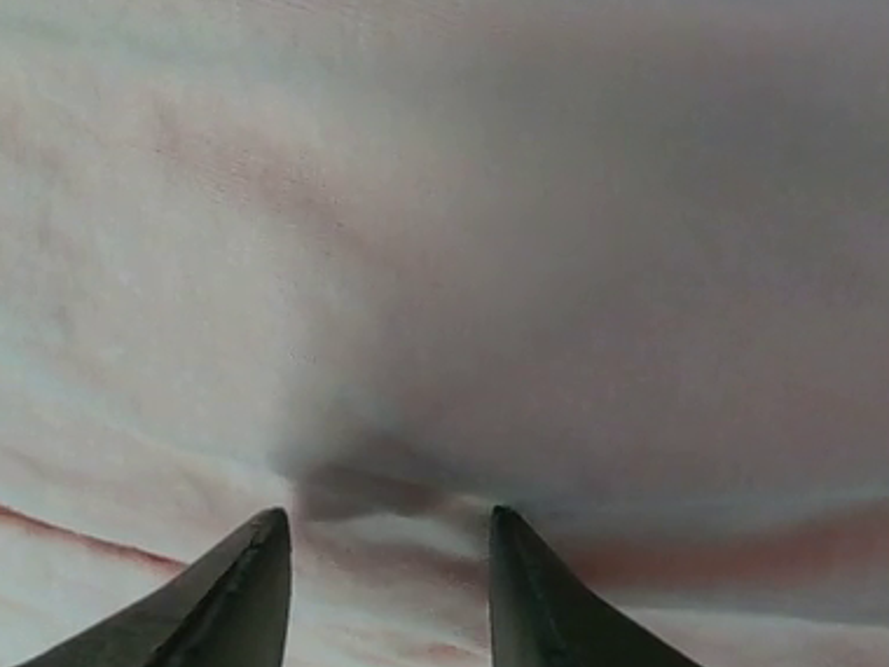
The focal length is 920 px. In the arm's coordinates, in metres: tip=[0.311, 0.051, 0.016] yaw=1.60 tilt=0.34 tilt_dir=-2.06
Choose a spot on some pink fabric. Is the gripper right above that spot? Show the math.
Pink fabric: pixel (97, 223)
Spot straight below the gripper: (396, 508)
Error right in the picture ~ -0.043 m
Error up in the picture ~ 0.046 m
Picture right, in the arm's axes = (cos(yaw), sin(yaw)) = (cos(1.60), sin(1.60)) = (-0.029, 1.000)
Picture up, in the arm's axes = (-sin(yaw), cos(yaw)) = (-1.000, -0.029)
Move = error right * picture right + error up * picture up = -0.043 * (-0.029, 1.000) + 0.046 * (-1.000, -0.029) = (-0.045, -0.044) m
Goal = tip + move = (0.311, 0.051) + (-0.045, -0.044) = (0.266, 0.007) m
Distance to move = sqrt((-0.045)**2 + (-0.044)**2) = 0.063 m
Lined up (within 0.02 m)? 0.063 >= 0.02, so no
